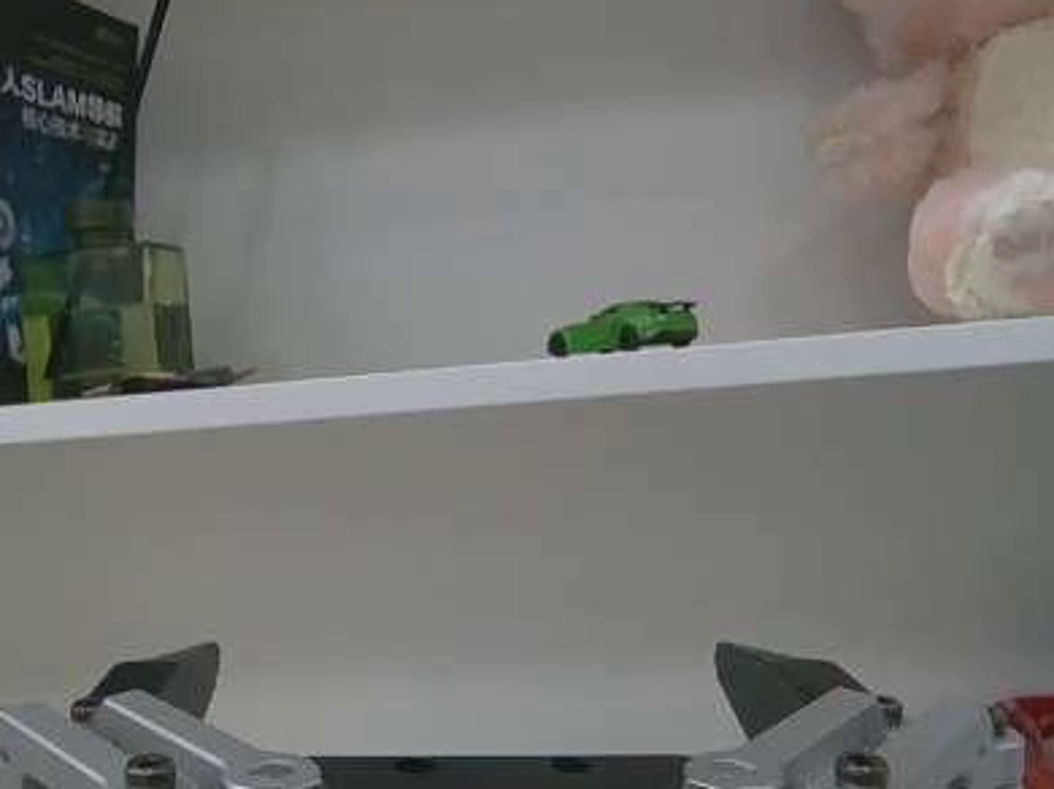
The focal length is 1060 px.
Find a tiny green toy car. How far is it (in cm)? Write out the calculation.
Pixel: (631, 325)
Edge pixels: (554, 331), (697, 321)
Span in pixels = sqrt((697 - 554)**2 + (331 - 321)**2) = 143 px
Physical span ~ 7.3 cm
Distance from the camera = focal length * physical span / span in pixels = 1060 * 7.3 / 143 = 54.1 cm
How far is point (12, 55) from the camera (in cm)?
62.6
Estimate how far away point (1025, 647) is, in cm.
65.1
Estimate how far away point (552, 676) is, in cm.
70.8
